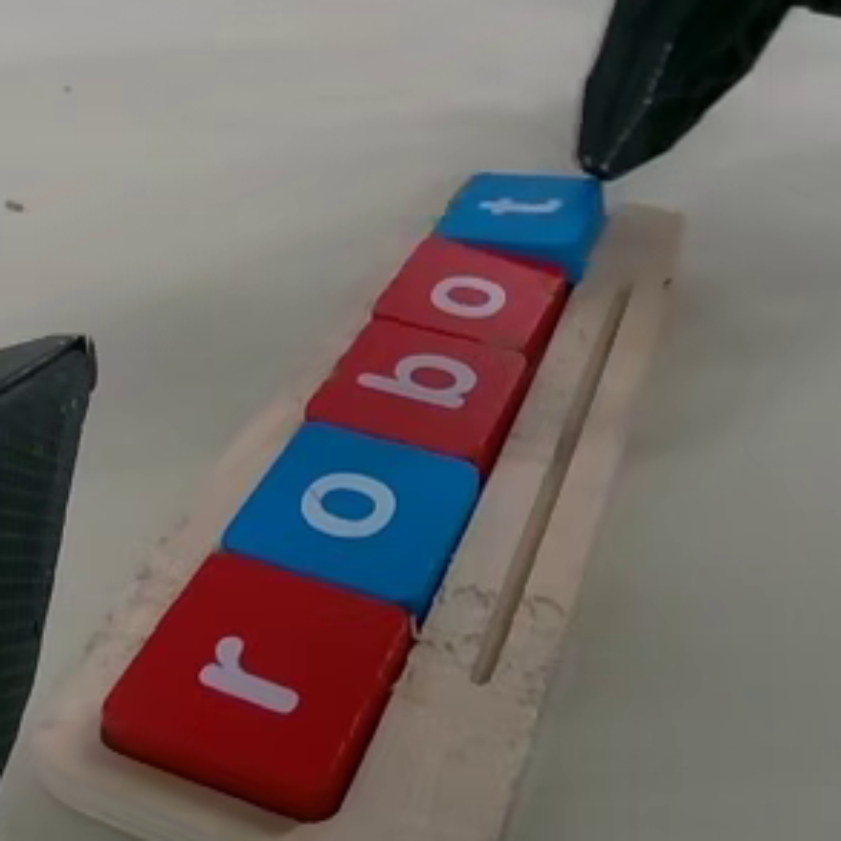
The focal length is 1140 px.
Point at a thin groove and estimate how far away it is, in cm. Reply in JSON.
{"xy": [535, 523], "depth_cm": 17.0}
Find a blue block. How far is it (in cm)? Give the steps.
Position in the image: (351, 509)
Opposite edges: (265, 477), (455, 544)
Size in the image = √((455 - 265)² + (544 - 477)²) = 201 px
Actual size ≈ 3.0 cm
Distance = focal length · actual size / size in the image = 1140 · 3.0 / 201 = 17.0 cm
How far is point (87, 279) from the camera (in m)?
0.233
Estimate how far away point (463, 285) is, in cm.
21.0
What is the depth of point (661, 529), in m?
0.180
